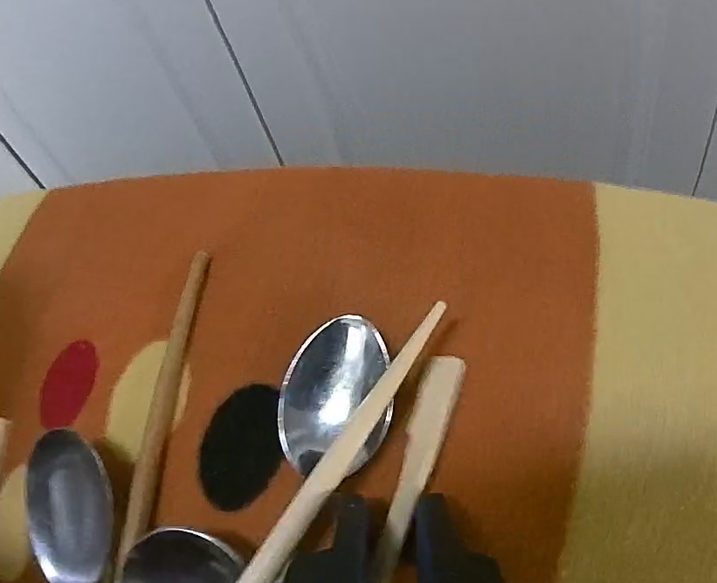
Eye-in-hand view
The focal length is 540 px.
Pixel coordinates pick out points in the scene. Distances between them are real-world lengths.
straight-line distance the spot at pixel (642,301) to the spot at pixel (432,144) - 41.5 cm
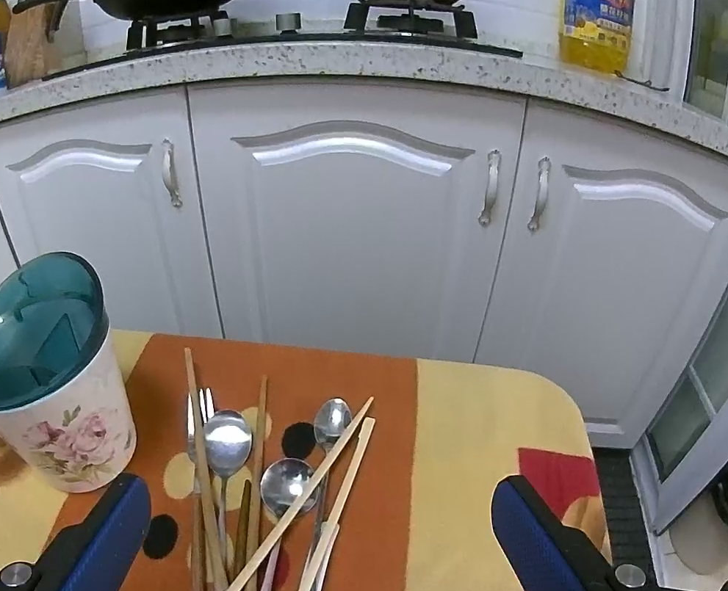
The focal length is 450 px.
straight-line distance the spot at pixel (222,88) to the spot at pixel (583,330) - 66.3 cm
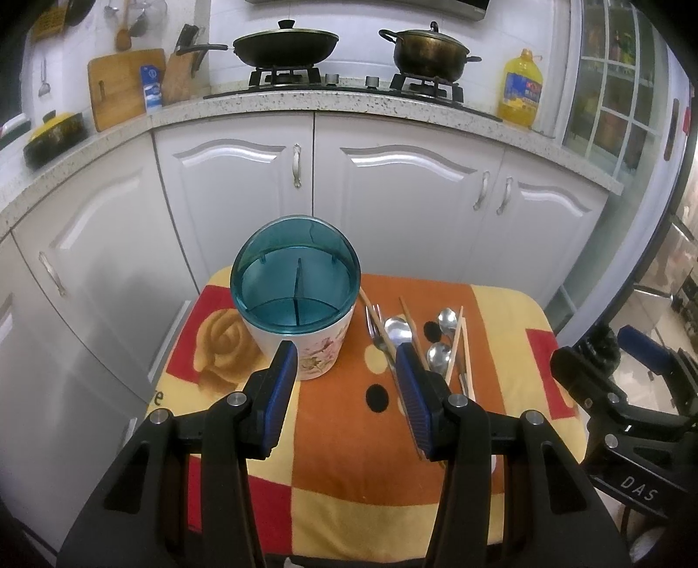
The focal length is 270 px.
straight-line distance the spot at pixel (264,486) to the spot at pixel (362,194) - 60.4 cm
